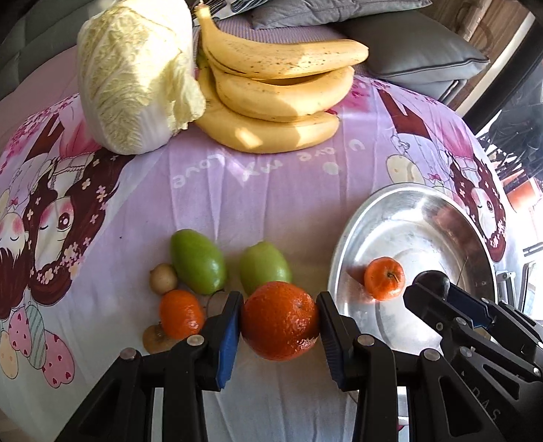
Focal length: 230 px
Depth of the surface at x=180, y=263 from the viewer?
Approximately 152 mm.
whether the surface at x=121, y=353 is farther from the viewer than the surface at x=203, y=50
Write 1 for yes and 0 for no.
0
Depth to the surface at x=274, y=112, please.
Its depth is about 191 mm.
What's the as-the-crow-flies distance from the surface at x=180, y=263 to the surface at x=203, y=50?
They're about 193 mm apart.
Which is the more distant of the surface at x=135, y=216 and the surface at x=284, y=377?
The surface at x=135, y=216 is further.
